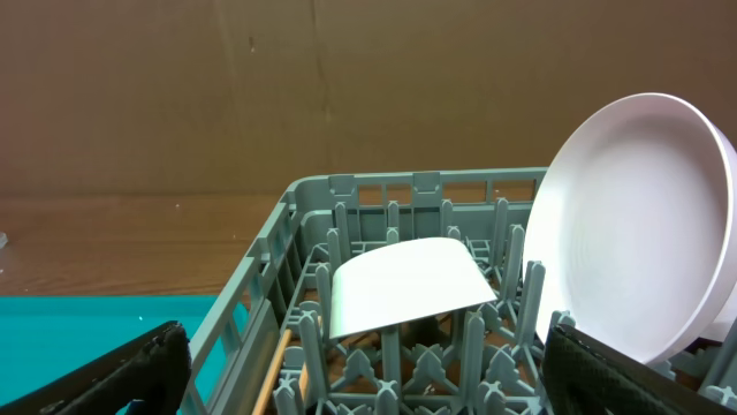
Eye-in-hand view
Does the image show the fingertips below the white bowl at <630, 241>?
Yes.

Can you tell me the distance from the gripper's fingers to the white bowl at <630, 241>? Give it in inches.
Estimated at 9.5 inches.

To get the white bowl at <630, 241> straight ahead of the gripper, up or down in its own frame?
In gripper coordinates, the vertical direction toward the white bowl at <630, 241> is down.

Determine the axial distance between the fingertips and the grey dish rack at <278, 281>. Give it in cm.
About 20.4 centimetres.

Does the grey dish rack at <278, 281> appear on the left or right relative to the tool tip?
My answer: left.

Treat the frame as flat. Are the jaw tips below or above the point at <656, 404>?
The jaw tips appear above the point at <656, 404> in the frame.

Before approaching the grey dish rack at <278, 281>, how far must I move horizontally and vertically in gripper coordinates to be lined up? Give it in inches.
It's 3.1 inches to the left and 5.1 inches down in the gripper's frame.

